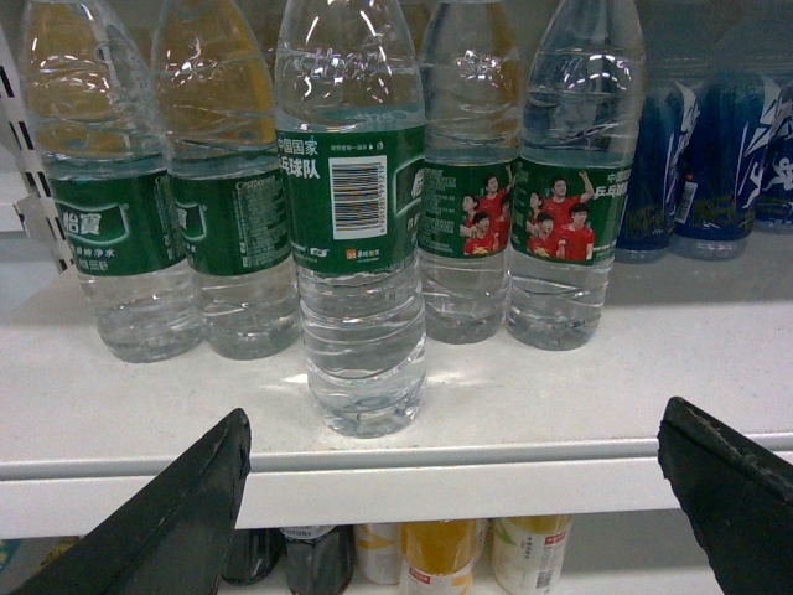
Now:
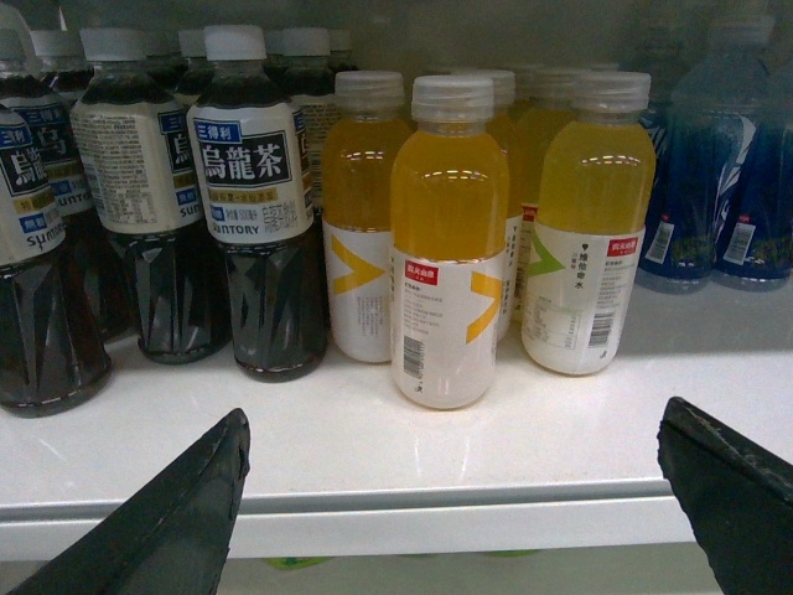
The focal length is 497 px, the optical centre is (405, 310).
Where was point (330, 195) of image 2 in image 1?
hidden
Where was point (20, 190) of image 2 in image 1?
hidden
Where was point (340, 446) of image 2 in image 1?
out of view
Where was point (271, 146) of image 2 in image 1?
hidden
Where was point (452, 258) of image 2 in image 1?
[439, 570]
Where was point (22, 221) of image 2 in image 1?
hidden
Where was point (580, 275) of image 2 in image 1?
[527, 552]
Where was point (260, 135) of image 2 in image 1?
hidden
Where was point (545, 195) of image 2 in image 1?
hidden
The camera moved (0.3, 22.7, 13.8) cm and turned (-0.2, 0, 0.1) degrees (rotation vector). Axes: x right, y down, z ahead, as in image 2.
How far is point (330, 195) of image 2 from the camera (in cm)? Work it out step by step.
Match in image 1: hidden, so can't triangulate
Depth ≈ 28.8 cm
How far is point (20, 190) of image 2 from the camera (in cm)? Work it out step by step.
Match in image 1: hidden, so can't triangulate
Depth ≈ 24.8 cm
